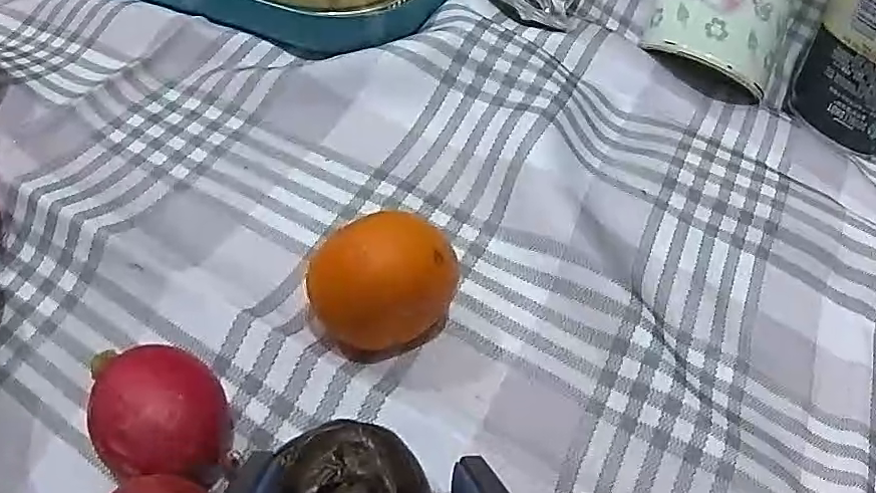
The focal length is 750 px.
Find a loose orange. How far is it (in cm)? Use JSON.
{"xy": [381, 282], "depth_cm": 19.1}
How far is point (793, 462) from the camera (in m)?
0.198
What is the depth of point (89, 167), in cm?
25.1
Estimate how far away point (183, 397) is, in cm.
16.8
